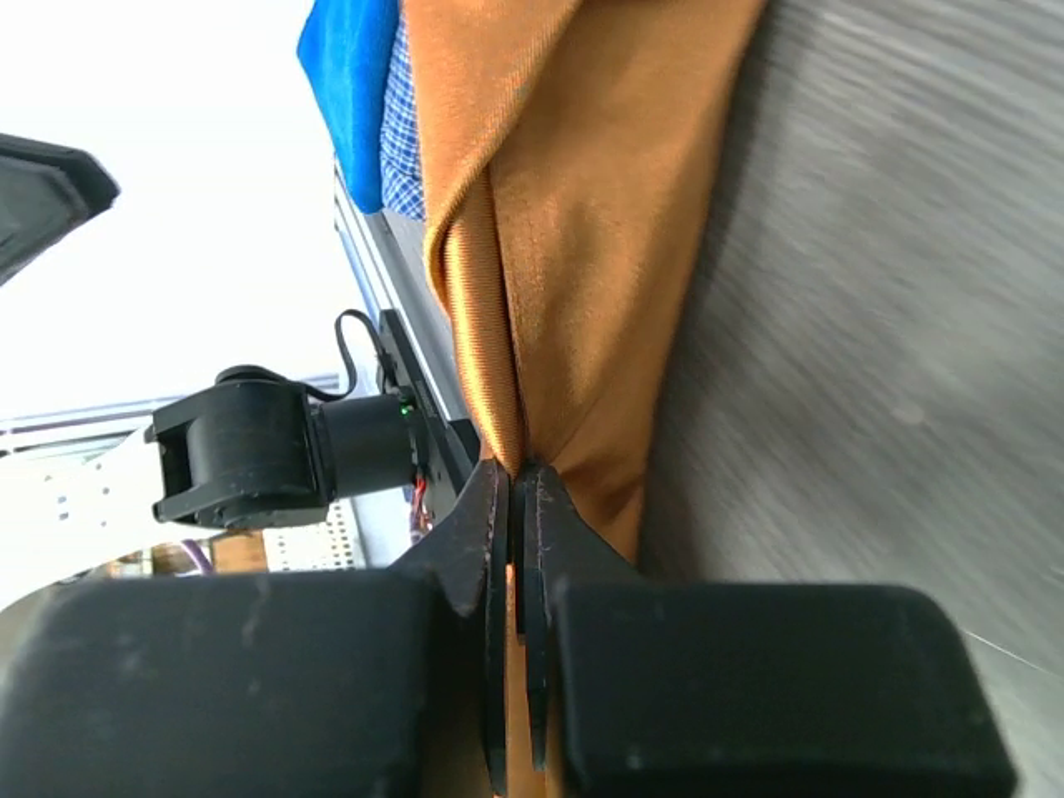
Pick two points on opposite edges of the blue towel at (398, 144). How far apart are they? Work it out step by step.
Physical size: about 7.2 cm
Edges: (390, 53), (405, 215)
Size in pixels = sqrt((405 - 390)^2 + (215 - 53)^2) = 163 px
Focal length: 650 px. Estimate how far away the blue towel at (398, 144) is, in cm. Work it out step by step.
Distance from the camera = focal length * physical size / size in pixels = 650 * 7.2 / 163 = 28.7 cm
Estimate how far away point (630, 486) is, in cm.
19.0
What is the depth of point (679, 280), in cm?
15.0
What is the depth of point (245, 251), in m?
0.637
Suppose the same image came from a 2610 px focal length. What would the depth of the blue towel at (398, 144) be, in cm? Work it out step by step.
Distance from the camera = focal length * physical size / size in pixels = 2610 * 7.2 / 163 = 115.3 cm
